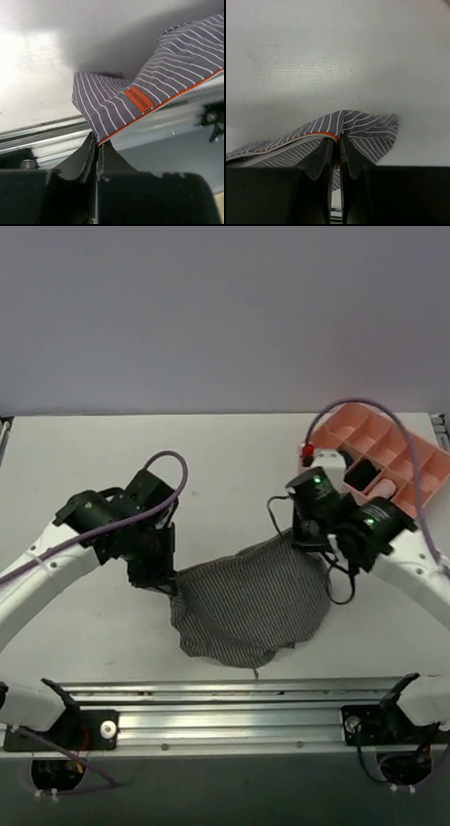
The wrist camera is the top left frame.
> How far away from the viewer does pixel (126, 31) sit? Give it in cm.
28.1 centimeters
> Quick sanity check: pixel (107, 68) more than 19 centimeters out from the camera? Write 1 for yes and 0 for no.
1
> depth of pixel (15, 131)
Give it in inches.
12.6 inches
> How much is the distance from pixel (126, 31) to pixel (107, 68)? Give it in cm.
6.4 centimeters
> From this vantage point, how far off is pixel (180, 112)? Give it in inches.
17.0 inches
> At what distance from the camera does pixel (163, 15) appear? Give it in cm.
28.4 centimeters
